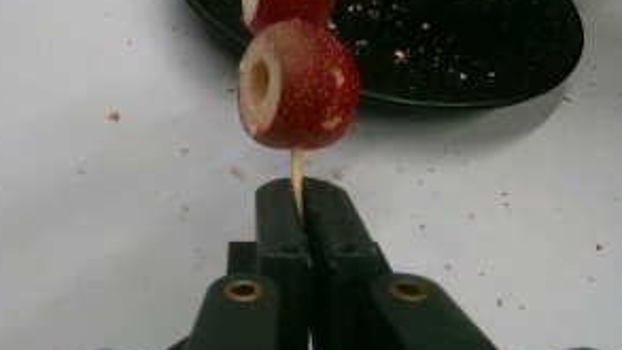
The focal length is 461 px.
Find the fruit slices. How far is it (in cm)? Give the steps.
Pixel: (297, 85)
Opposite edges: (297, 17), (297, 149)
Size in the image = 149 − 17 = 132 px
Physical size ≈ 2.5 cm
Depth = focal length × physical size ÷ size in the image = 461 × 2.5 ÷ 132 = 8.7 cm
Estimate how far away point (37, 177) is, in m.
0.16
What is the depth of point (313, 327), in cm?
8.3
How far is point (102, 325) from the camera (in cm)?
13.1
